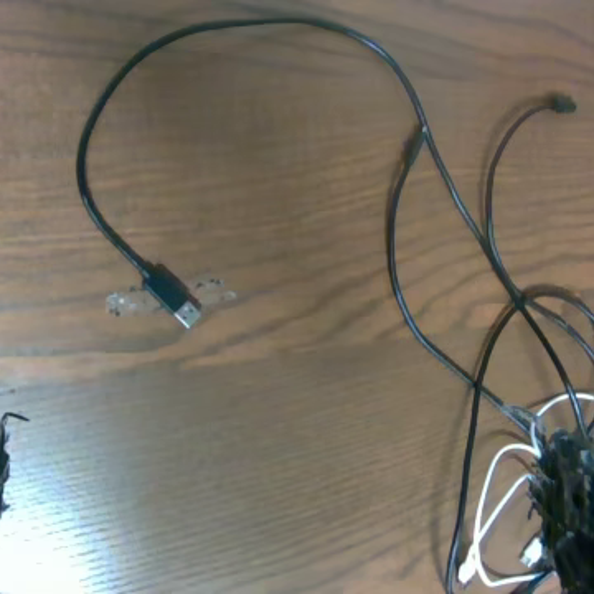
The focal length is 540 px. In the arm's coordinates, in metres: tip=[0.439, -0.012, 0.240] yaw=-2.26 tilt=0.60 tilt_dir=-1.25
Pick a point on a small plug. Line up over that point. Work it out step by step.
Small plug: at (162, 282)
Going straight down, the gripper lands at: (121, 377)
Error right in the picture ≈ 0.023 m
Error up in the picture ≈ 0.057 m
Picture right, in the arm's axes = (cos(yaw), sin(yaw)) = (cos(-2.26), sin(-2.26)) = (-0.636, -0.772)
Picture up, in the arm's axes = (-sin(yaw), cos(yaw)) = (0.772, -0.636)
Move = error right × picture right + error up × picture up = 0.023 × (-0.636, -0.772) + 0.057 × (0.772, -0.636) = (0.029, -0.054) m
Target = tip + move = (0.439, -0.012) + (0.029, -0.054) = (0.468, -0.066) m
Distance to move = √(0.029² + (-0.054)²) = 0.061 m
Already lined up (within 0.02 m)? 0.061 ≥ 0.02, so no
